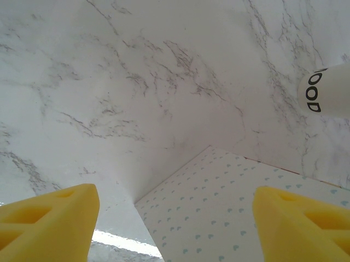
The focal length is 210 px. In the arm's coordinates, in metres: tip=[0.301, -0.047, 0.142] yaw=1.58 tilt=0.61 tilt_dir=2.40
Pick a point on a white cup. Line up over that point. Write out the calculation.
White cup: at (328, 90)
Spot straight below the gripper: (120, 150)
Error right in the picture ≈ 0.252 m
Error up in the picture ≈ 0.071 m
Picture right, in the arm's axes = (cos(yaw), sin(yaw)) = (cos(1.58), sin(1.58)) = (-0.009, 1.000)
Picture up, in the arm's axes = (-sin(yaw), cos(yaw)) = (-1.000, -0.009)
Move = error right · picture right + error up · picture up = 0.252 · (-0.009, 1.000) + 0.071 · (-1.000, -0.009) = (-0.073, 0.251) m
Goal = tip + move = (0.301, -0.047) + (-0.073, 0.251) = (0.228, 0.204) m
Length of the move = √((-0.073)² + 0.251²) = 0.261 m
Lined up before the move (within 0.02 m)? 0.261 ≥ 0.02, so no
